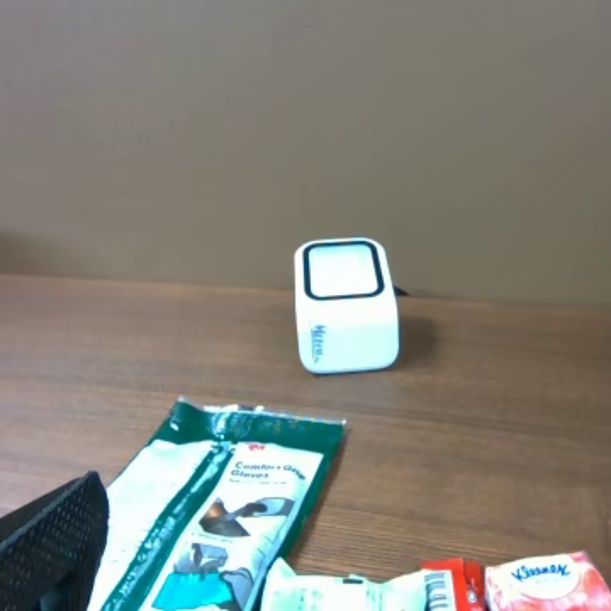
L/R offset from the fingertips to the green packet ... left 10 cm
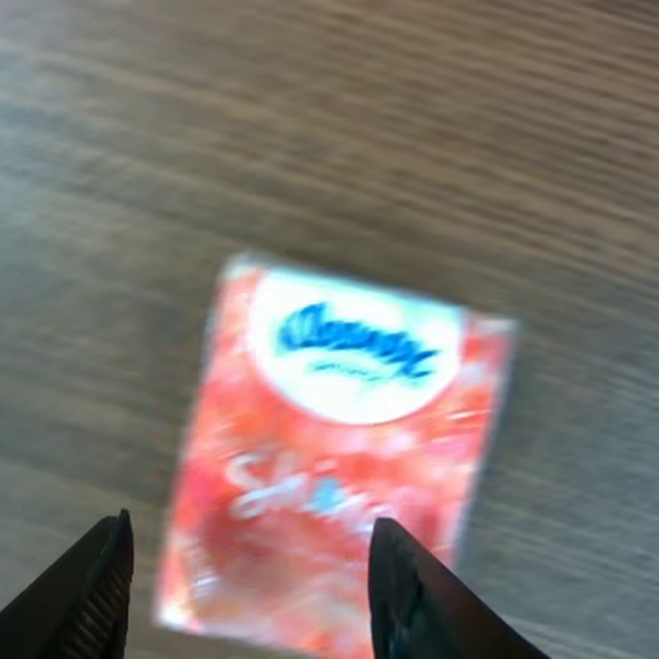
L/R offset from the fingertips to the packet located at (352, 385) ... right 2 cm
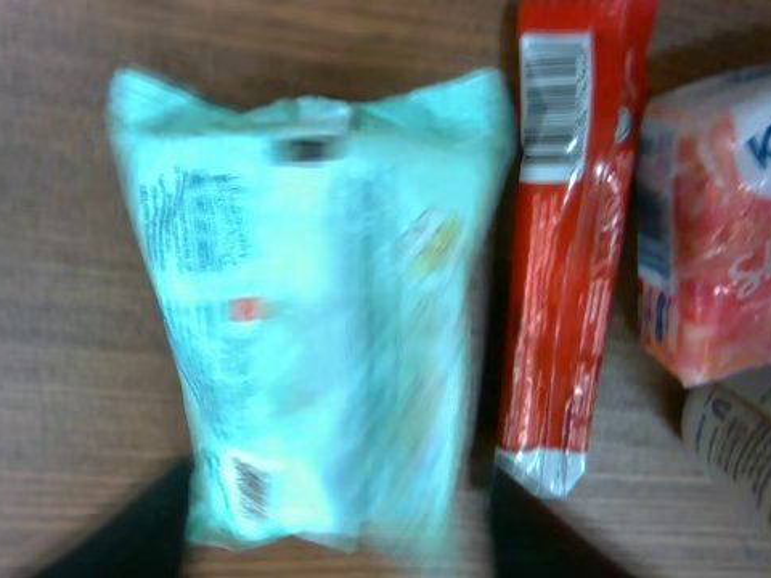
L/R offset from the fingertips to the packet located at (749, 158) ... right 9 cm
